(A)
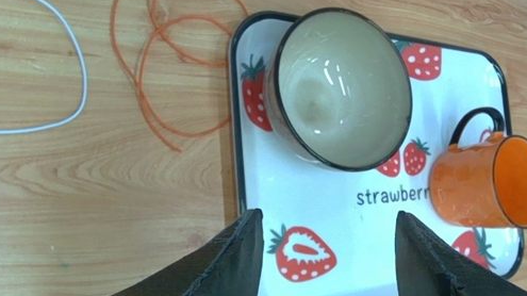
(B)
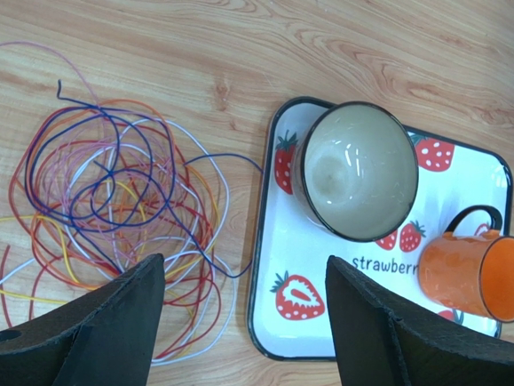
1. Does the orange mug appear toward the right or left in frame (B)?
Right.
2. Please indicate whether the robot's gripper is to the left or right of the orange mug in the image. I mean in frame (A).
Left.
